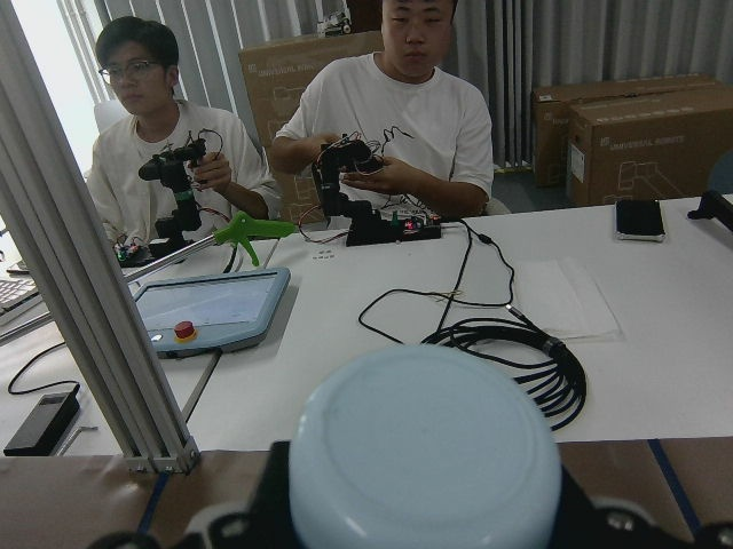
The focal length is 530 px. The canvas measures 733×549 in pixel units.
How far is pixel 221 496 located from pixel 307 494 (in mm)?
456

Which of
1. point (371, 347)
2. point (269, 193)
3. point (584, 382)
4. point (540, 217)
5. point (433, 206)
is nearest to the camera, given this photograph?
point (584, 382)

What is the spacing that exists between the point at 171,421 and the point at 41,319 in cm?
53.8

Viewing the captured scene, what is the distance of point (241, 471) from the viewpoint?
1.746 ft

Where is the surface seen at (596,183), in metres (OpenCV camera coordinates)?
(1.070, -0.429, 2.509)

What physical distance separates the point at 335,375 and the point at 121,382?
1.347 feet

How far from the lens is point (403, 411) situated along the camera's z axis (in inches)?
4.75

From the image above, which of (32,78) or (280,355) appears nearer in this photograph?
(32,78)

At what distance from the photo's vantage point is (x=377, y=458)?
0.362 feet

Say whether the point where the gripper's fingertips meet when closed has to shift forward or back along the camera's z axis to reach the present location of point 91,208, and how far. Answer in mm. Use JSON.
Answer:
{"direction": "forward", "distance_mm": 253}

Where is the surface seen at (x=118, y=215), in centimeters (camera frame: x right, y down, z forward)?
(-73.6, -17.3, 156.5)

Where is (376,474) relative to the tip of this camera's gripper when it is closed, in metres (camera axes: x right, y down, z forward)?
(-0.010, -0.017, -0.053)

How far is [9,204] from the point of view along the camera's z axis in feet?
1.295

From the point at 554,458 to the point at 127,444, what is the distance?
20.01 inches

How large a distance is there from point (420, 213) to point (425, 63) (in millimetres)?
402

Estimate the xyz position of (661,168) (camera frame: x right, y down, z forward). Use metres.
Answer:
(1.357, -0.492, 2.467)

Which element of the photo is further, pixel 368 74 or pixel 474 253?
pixel 368 74

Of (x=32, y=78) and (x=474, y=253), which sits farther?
(x=474, y=253)

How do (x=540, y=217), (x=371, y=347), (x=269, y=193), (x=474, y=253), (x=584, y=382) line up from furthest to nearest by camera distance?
(x=269, y=193) > (x=540, y=217) > (x=474, y=253) > (x=371, y=347) > (x=584, y=382)

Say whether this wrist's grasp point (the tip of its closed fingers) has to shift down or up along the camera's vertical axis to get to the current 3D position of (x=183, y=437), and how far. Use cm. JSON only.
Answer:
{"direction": "down", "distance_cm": 10.6}

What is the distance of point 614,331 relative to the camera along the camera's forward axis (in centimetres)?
75.3

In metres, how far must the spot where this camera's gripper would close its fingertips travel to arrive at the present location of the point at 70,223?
0.348

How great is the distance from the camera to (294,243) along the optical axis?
1.151m

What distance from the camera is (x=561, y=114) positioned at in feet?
9.121

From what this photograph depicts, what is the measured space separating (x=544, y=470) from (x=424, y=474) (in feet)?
0.084

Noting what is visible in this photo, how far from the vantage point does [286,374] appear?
775 mm

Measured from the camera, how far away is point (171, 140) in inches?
57.88
